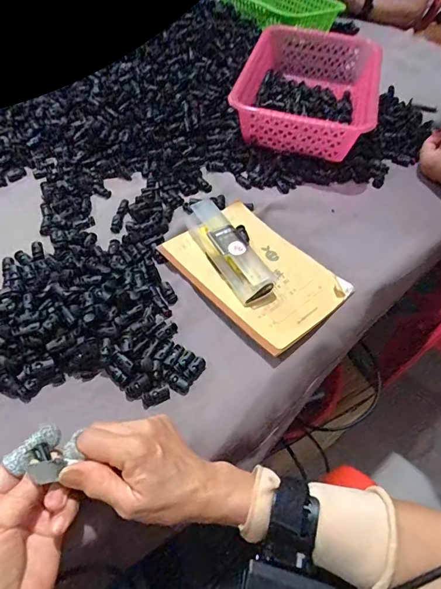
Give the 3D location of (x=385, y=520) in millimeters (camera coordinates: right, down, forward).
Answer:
(125, 171, 290)

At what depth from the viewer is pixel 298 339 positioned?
422mm

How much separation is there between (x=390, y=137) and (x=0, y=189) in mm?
646

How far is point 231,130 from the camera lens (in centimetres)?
61.8

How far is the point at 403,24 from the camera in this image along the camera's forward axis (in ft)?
3.449

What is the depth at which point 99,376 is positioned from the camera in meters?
0.391

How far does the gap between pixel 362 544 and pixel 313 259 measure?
1.016ft

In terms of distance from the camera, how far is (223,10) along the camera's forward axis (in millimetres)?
718

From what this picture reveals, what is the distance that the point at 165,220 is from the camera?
0.525 metres

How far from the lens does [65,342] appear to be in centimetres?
38.1

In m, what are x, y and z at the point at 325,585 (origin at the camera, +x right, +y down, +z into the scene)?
(0.077, 0.215, 0.283)

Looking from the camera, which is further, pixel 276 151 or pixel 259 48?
pixel 259 48

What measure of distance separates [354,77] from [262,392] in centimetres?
61.0

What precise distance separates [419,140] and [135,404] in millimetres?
610

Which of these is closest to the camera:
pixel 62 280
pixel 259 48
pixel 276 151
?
pixel 62 280

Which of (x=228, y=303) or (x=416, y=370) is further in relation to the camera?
(x=416, y=370)

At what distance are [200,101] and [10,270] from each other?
1.286 feet

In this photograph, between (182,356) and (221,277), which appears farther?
(221,277)

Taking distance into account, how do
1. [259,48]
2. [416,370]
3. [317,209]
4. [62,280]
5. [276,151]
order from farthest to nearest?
1. [416,370]
2. [259,48]
3. [276,151]
4. [317,209]
5. [62,280]

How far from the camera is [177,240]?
19.46 inches

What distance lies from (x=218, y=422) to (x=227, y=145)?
419 millimetres

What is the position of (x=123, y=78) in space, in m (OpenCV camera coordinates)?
(-0.160, -0.357, 0.634)

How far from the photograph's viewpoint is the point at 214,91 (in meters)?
0.630
